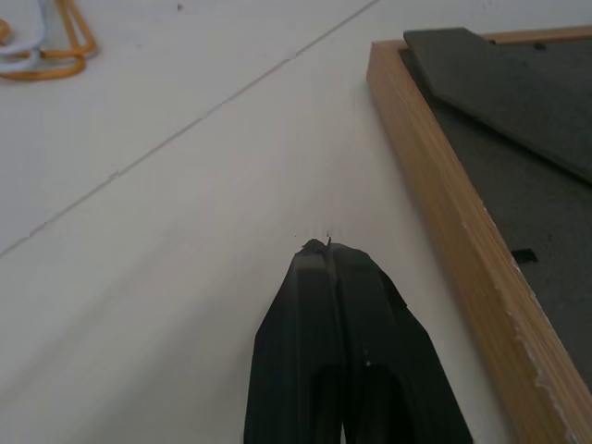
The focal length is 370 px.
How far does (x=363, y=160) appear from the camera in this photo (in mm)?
161

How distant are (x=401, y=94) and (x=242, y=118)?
0.08 metres

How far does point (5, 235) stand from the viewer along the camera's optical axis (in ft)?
0.48

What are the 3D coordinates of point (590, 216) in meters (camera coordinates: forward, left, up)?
(0.111, -0.091, 0.002)

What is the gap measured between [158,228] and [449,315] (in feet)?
0.36

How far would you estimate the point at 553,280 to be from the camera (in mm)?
98

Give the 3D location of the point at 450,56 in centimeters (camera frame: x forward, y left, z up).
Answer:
(15.5, -6.6, 7.2)

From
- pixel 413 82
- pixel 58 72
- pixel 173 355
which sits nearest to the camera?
pixel 173 355

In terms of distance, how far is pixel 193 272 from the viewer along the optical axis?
12.8 cm

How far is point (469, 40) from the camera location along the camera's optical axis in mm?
165

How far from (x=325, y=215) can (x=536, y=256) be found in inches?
2.77

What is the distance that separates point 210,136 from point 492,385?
0.15m

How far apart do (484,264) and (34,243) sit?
0.16m

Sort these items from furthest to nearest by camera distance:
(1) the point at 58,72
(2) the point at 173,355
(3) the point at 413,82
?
(1) the point at 58,72 > (3) the point at 413,82 > (2) the point at 173,355

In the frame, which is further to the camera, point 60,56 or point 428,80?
point 60,56

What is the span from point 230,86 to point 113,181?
82 mm

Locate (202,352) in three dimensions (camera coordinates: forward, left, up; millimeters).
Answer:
(110, 28, -39)

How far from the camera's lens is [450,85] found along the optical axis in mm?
141

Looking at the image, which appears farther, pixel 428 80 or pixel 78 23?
pixel 78 23

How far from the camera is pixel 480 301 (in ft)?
0.34

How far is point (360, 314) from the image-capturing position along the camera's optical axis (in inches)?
2.52

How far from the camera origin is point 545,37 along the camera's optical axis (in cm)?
17.7
